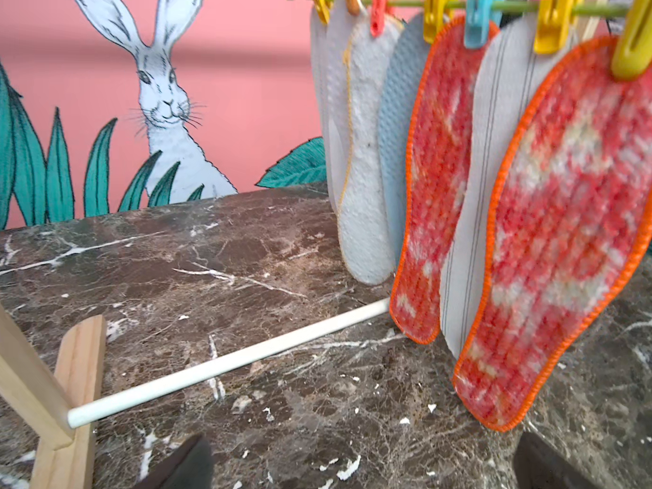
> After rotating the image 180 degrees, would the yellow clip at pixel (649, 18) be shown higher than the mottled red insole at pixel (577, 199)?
No
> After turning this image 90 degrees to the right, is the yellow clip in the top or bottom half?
Bottom
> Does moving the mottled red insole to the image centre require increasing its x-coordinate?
No
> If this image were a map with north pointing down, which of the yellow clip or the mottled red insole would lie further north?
The mottled red insole
